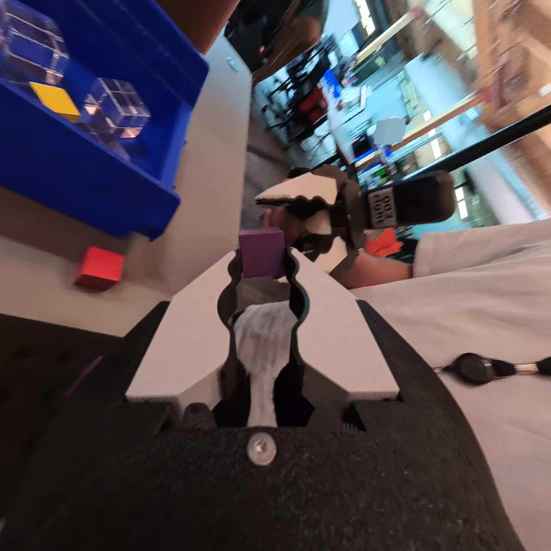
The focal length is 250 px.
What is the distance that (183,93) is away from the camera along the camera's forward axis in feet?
0.985

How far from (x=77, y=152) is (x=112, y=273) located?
90 mm

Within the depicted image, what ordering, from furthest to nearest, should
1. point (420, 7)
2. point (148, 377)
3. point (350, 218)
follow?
point (420, 7), point (350, 218), point (148, 377)

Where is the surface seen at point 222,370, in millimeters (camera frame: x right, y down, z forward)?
(-15, 26, 69)

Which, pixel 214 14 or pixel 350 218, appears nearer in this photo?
pixel 350 218

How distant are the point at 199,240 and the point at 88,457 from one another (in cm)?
29.1

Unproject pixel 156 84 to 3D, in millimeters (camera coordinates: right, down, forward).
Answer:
(-140, -224, 288)

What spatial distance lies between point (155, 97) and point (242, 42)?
1.199 m

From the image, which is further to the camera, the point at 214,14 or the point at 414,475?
the point at 214,14

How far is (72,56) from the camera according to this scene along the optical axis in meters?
0.259

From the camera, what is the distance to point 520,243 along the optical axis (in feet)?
1.144

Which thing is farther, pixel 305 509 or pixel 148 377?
pixel 148 377

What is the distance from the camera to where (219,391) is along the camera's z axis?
7.0cm

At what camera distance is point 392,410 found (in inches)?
2.42

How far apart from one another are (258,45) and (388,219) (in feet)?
3.975

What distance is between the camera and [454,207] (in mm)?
221

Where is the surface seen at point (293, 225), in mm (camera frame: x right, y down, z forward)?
(18, -53, 268)

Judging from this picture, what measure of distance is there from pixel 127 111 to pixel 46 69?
0.065 metres

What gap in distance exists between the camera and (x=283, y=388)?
0.339 metres

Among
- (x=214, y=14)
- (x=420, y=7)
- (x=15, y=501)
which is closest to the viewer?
(x=15, y=501)

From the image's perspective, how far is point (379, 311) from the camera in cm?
37.1

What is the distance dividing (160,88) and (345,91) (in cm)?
514.8

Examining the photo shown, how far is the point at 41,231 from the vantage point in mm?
191
